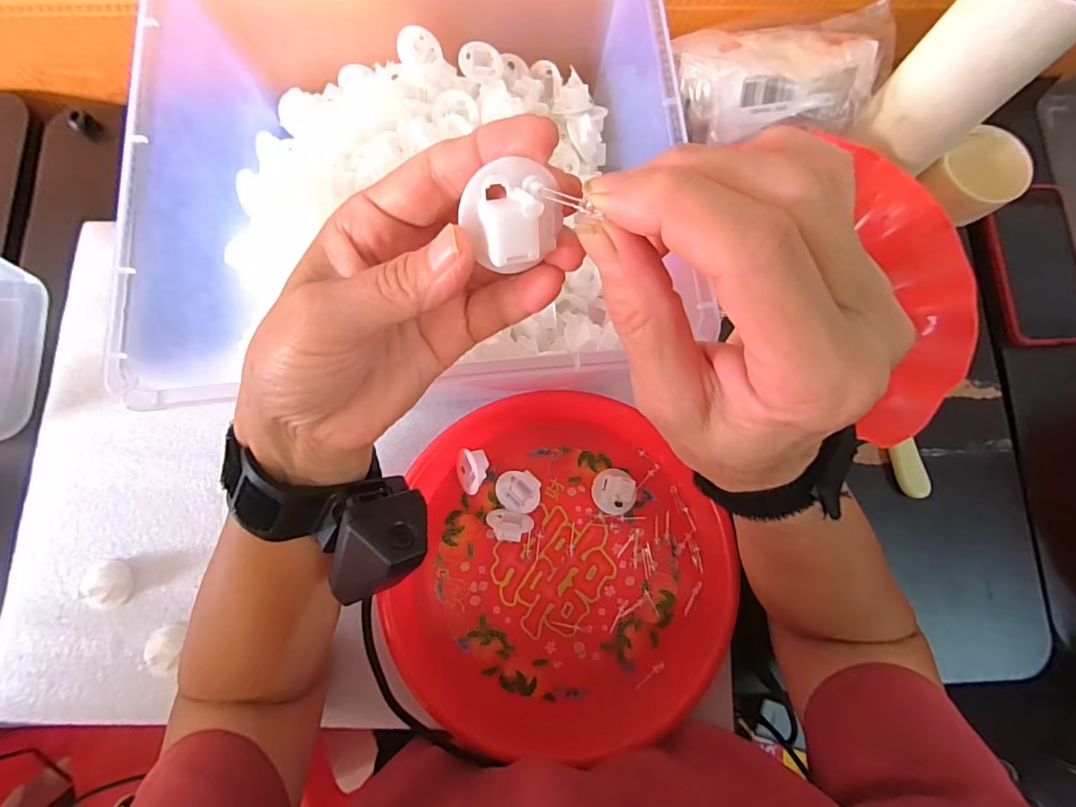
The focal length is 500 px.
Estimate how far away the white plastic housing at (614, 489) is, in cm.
36.1
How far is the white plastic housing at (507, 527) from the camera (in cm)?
35.4
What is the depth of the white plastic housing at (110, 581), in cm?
35.3
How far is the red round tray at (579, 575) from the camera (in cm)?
34.9
